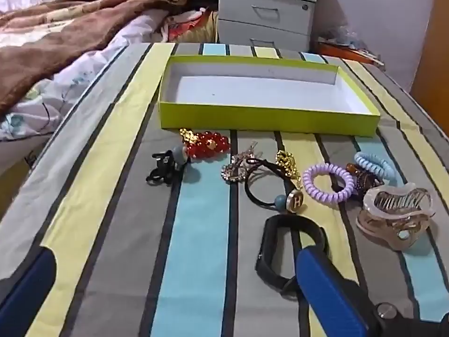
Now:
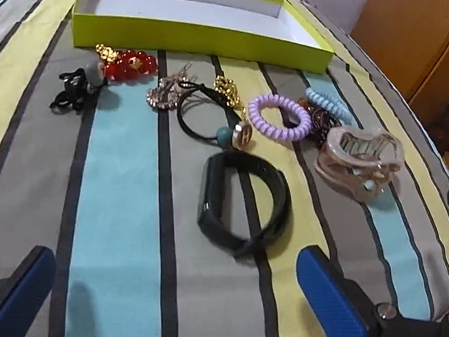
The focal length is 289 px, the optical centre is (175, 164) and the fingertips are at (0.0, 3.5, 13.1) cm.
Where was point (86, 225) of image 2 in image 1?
[172, 269]
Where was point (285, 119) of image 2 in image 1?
[334, 184]
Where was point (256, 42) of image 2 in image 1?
[312, 117]
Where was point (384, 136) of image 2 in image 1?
[419, 189]
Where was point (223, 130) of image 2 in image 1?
[280, 197]
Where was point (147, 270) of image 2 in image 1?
[214, 301]
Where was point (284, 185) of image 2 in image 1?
[324, 238]
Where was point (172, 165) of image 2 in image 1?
[239, 225]
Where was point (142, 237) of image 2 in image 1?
[213, 278]
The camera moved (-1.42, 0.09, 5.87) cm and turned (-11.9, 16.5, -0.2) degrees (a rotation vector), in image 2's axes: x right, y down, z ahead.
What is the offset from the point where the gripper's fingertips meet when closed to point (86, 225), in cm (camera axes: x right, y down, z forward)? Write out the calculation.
Same point in image 1: (172, 269)
Lens distortion: too large to triangulate
Depth by eye ≈ 14.4 cm
Right of the camera ≈ -4.6 cm
Down from the camera ≈ 3.2 cm
From the fingertips = (right, down, depth) - fingertips = (-4.6, 3.2, 14.4) - (0.0, 3.5, 13.1) = (-4.6, -0.3, 1.3) cm
Between the fingers? maybe
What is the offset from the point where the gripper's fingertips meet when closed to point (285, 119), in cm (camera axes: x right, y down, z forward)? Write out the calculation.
Same point in image 1: (334, 184)
Lens distortion: too large to triangulate
Depth by eye ≈ 23.0 cm
Right of the camera ≈ 9.3 cm
Down from the camera ≈ -3.8 cm
From the fingertips = (right, down, depth) - fingertips = (9.3, -3.8, 23.0) - (0.0, 3.5, 13.1) = (9.3, -7.3, 9.9) cm
Between the fingers? no
